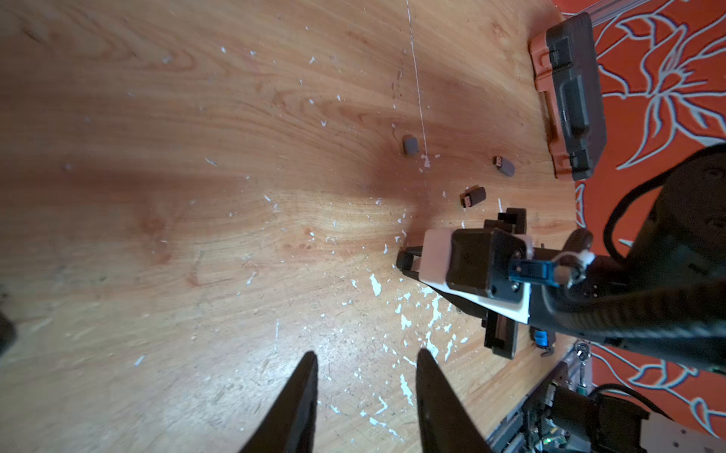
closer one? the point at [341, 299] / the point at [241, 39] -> the point at [241, 39]
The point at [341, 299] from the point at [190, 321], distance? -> 10.6 centimetres
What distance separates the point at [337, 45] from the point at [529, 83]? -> 41.4 centimetres
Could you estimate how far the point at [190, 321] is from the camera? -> 15.2 centimetres
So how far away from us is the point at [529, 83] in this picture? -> 46.3 centimetres
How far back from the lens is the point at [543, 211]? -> 48.5 centimetres
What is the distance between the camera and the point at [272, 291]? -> 18.1 centimetres
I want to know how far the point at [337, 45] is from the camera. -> 21.8 centimetres
